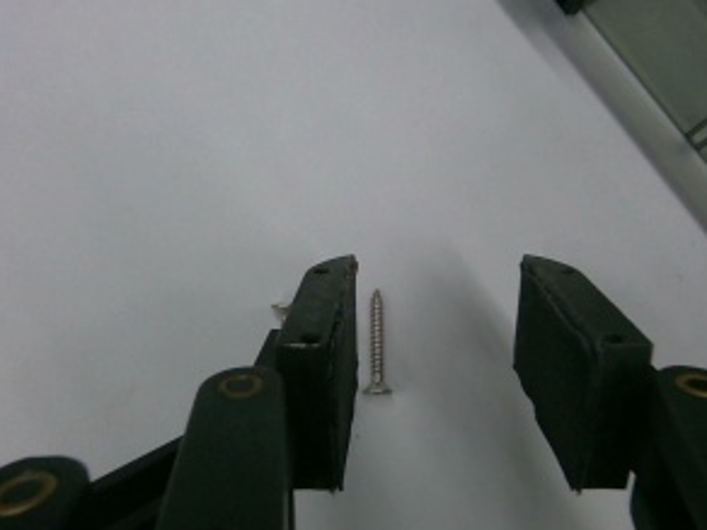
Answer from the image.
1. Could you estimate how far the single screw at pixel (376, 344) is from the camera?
4.8 inches
